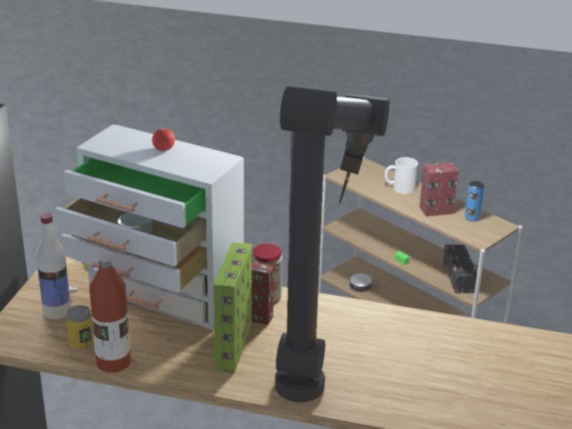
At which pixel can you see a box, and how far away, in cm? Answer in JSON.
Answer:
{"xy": [232, 307], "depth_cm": 245.9}

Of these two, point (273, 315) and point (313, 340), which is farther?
point (273, 315)

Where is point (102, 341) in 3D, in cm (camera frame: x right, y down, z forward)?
(-45.1, 31.3, 250.6)

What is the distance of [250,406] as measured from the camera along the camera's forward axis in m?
2.468

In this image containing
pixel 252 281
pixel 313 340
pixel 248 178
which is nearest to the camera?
pixel 313 340

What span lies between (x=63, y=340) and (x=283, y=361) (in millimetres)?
618

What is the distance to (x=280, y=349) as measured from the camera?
2435 millimetres

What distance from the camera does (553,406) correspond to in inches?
97.55

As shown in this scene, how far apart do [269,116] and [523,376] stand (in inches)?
135.47

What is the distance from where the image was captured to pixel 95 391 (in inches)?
146.68

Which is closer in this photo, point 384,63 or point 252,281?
point 252,281

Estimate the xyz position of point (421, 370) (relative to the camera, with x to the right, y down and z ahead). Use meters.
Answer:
(0.343, 0.395, 2.585)

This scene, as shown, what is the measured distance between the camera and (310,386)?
2.468 metres

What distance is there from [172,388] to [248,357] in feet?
0.735

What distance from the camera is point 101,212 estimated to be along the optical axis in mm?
2690

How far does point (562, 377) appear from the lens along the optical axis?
257.3cm

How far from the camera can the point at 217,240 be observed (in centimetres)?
259.4

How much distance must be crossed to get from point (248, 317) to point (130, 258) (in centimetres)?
35.5
